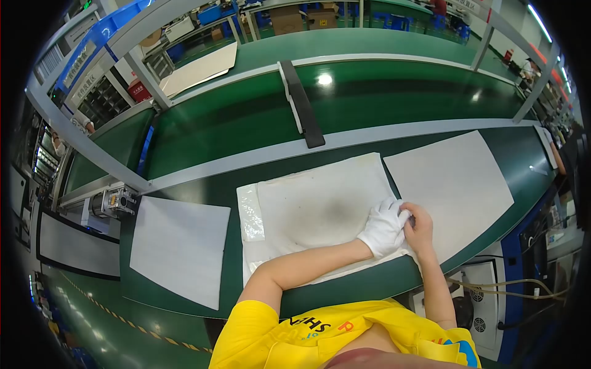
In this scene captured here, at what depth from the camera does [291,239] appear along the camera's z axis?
0.41 metres

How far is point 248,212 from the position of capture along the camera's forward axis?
0.43m

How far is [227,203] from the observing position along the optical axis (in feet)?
1.55

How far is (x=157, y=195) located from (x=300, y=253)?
0.49 m

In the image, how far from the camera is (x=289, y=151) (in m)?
0.51

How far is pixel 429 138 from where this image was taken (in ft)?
1.56

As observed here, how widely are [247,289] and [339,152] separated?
395 mm

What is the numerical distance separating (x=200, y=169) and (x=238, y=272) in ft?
1.10

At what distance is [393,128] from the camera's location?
496 millimetres

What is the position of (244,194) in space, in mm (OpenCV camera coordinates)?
(-138, 31, 447)

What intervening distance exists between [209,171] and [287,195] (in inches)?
10.07

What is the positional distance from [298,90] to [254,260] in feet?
1.73

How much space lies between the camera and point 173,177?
52.5 cm

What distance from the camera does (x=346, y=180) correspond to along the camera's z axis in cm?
45.1

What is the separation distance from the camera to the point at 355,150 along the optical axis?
48.6 centimetres

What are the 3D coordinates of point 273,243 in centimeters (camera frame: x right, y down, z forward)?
(-6.3, 13.9, 41.3)

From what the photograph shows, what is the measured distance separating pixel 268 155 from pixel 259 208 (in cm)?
14.6

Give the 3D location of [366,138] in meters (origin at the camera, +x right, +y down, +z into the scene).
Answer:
(0.179, -0.122, 0.493)
